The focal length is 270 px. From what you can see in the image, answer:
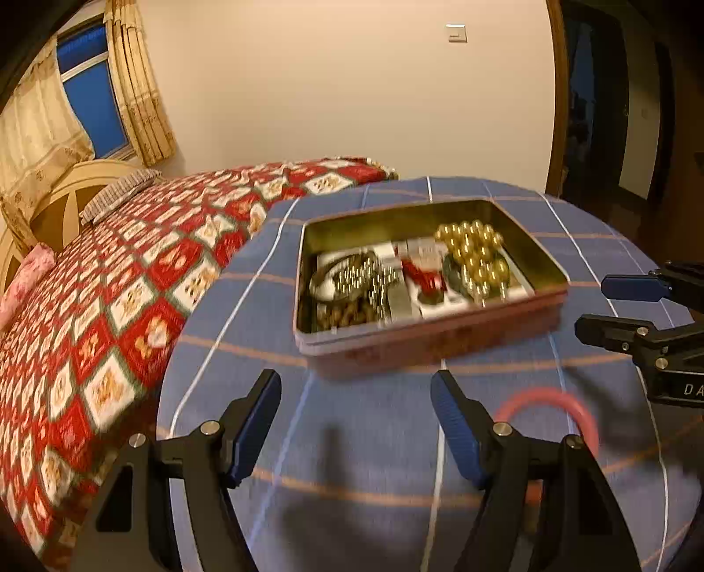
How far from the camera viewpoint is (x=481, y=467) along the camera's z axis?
0.198 ft

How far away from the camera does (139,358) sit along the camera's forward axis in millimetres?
230

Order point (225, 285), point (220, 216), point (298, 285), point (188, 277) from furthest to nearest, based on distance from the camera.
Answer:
point (220, 216) → point (188, 277) → point (225, 285) → point (298, 285)

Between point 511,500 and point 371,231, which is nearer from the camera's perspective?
point 511,500

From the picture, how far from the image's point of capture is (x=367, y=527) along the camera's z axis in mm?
107

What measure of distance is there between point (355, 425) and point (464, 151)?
1334 millimetres

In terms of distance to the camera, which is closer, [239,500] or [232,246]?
[239,500]

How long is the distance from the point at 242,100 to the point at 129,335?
1941mm

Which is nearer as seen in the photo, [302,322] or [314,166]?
[302,322]

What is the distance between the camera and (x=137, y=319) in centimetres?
26.1

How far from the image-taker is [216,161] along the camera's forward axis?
191.1 cm

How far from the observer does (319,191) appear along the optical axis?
0.440m

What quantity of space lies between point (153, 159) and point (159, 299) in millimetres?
1951

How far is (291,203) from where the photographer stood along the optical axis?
340mm

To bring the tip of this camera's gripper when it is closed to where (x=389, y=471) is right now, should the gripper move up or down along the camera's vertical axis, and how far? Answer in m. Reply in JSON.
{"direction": "down", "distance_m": 0.060}

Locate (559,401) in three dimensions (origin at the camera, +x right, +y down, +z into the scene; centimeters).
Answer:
(13.9, 6.7, 13.5)

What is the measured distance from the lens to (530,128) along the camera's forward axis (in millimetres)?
819

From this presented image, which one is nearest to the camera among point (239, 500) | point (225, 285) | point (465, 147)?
point (239, 500)

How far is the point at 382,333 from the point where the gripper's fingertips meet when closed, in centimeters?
3.2

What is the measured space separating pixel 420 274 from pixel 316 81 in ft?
5.040

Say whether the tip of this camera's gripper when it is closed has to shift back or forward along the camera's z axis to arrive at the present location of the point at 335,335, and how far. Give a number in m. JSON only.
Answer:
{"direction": "forward", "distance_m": 0.021}

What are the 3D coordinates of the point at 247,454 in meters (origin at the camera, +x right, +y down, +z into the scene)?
(-0.034, 0.048, 0.072)

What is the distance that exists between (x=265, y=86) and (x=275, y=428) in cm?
191.1

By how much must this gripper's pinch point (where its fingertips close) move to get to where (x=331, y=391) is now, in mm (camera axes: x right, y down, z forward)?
(-15, 24, 44)

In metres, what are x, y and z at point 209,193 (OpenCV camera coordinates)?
(-0.367, -0.277, 0.570)

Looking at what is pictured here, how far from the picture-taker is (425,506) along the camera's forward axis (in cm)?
11.2

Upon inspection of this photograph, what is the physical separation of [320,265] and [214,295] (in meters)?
0.117
